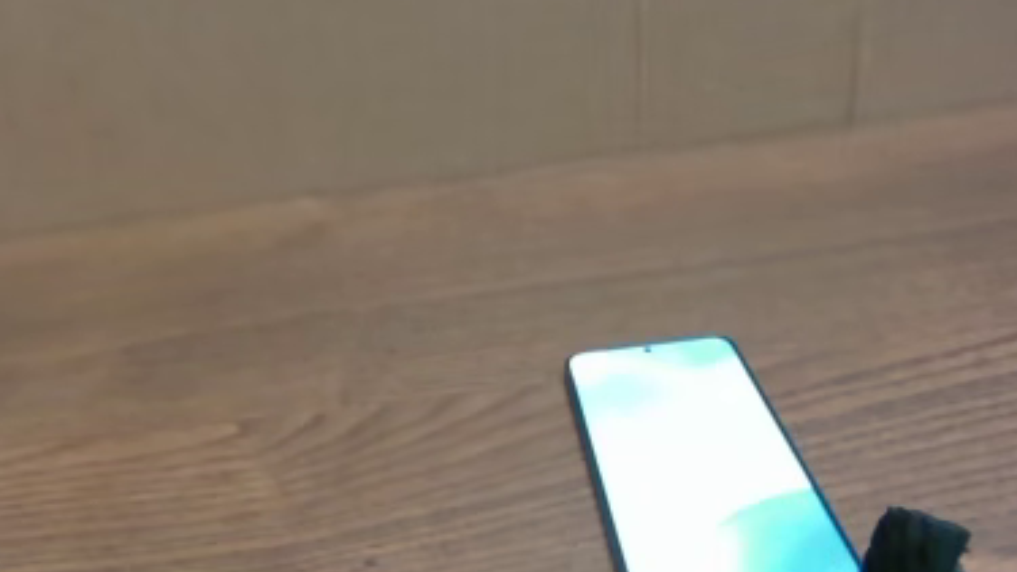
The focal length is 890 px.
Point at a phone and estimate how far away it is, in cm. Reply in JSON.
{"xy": [736, 559], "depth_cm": 28.8}
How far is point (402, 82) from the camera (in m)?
0.58
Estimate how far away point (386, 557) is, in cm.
32.1
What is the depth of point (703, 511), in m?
0.31
